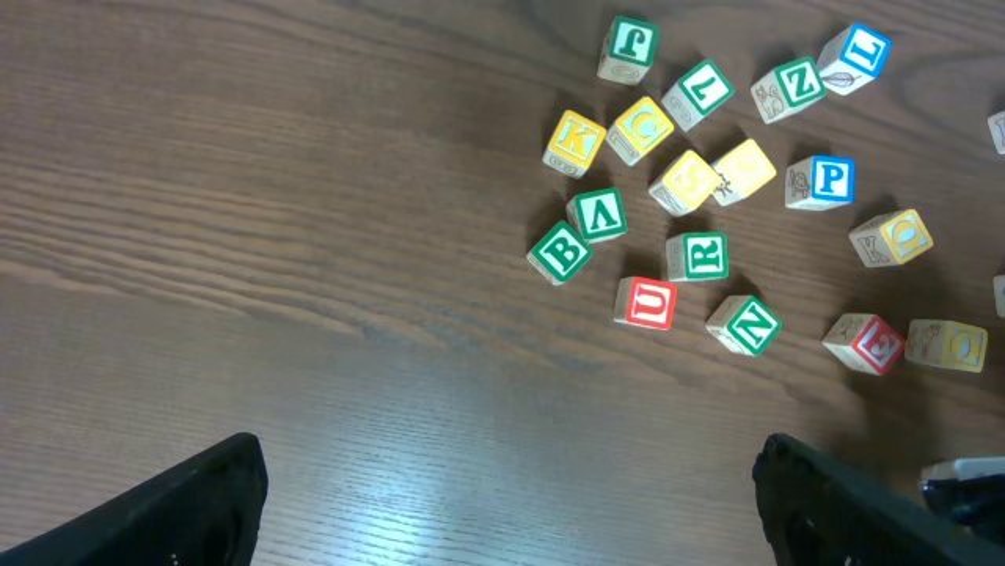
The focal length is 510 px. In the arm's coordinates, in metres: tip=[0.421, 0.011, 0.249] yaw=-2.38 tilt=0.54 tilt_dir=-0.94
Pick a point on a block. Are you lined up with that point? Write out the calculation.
Block: pixel (864, 340)
Where the gripper would land: (474, 363)
Gap right in the picture ≈ 0.256 m
Gap up in the picture ≈ 0.018 m
Picture right, in the arm's axes = (cos(yaw), sin(yaw)) = (cos(-2.38), sin(-2.38)) = (-0.724, -0.690)
Picture up, in the arm's axes = (-sin(yaw), cos(yaw)) = (0.690, -0.724)
Move = gap right · picture right + gap up · picture up = 0.256 · (-0.724, -0.690) + 0.018 · (0.690, -0.724) = (-0.173, -0.190) m
New position = tip + move = (0.421, 0.011) + (-0.173, -0.190) = (0.248, -0.179) m
Distance to move = √((-0.173)² + (-0.190)²) = 0.257 m
Lined up (within 0.02 m)? 0.257 ≥ 0.02, so no
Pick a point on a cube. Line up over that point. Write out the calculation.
Cube: pixel (856, 52)
Where the gripper would land: (474, 363)
Gap right in the picture ≈ 0.258 m
Gap up in the picture ≈ 0.214 m
Picture right, in the arm's axes = (cos(yaw), sin(yaw)) = (cos(-2.38), sin(-2.38)) = (-0.724, -0.690)
Picture up, in the arm's axes = (-sin(yaw), cos(yaw)) = (0.690, -0.724)
Move = gap right · picture right + gap up · picture up = 0.258 · (-0.724, -0.690) + 0.214 · (0.690, -0.724) = (-0.039, -0.333) m
New position = tip + move = (0.421, 0.011) + (-0.039, -0.333) = (0.382, -0.322) m
Distance to move = √((-0.039)² + (-0.333)²) = 0.335 m
Already lined up (within 0.02 m)? 0.335 ≥ 0.02, so no
